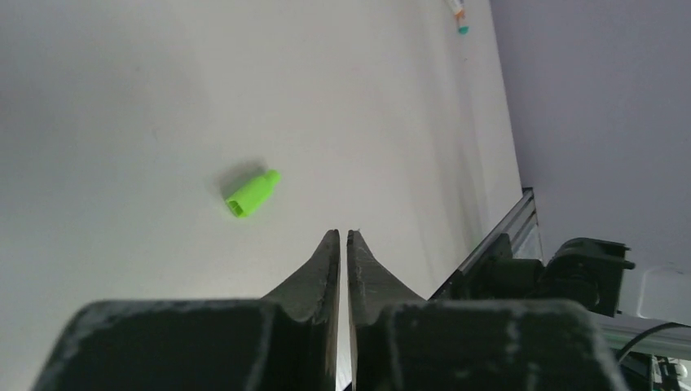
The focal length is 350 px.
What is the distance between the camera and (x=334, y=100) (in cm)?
27.2

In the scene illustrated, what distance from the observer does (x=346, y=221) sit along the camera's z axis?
10.65 inches

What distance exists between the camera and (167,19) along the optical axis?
0.586ft

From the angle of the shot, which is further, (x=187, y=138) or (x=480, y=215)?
(x=480, y=215)

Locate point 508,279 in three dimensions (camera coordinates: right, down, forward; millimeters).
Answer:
(199, 102, 428)

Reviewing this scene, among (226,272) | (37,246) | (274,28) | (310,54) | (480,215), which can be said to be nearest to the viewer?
(37,246)

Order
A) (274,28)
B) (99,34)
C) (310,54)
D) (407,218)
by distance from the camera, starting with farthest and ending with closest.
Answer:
(407,218), (310,54), (274,28), (99,34)

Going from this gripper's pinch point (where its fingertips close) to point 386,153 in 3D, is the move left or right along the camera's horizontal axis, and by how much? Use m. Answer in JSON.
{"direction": "right", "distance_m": 0.038}

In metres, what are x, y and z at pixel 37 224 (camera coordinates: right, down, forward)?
(-0.120, 0.011, 0.134)

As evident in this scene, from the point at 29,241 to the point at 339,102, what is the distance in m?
0.206

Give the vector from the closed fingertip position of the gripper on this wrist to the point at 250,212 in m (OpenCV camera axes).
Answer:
(-0.053, -0.009, 0.049)

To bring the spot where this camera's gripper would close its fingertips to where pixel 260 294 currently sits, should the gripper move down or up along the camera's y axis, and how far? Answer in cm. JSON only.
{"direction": "down", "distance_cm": 4.0}

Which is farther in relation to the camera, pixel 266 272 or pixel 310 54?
pixel 310 54

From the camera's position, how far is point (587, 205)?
649 millimetres

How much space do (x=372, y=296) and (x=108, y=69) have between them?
159mm

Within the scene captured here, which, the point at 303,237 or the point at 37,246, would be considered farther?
the point at 303,237

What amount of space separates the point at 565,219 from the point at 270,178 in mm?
666

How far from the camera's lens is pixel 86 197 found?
5.77 inches

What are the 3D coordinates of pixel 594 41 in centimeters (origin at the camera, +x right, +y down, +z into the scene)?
(41.1, -25.8, 57.7)

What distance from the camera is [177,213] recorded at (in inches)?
6.87

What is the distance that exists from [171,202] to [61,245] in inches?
1.84

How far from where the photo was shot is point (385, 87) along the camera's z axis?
1.076 ft

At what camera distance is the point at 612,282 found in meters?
0.354

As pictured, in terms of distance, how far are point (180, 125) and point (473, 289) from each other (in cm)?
37.1

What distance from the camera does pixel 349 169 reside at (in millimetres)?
278

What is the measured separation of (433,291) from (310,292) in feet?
1.015

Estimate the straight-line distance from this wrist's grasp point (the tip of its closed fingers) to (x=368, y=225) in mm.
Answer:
144
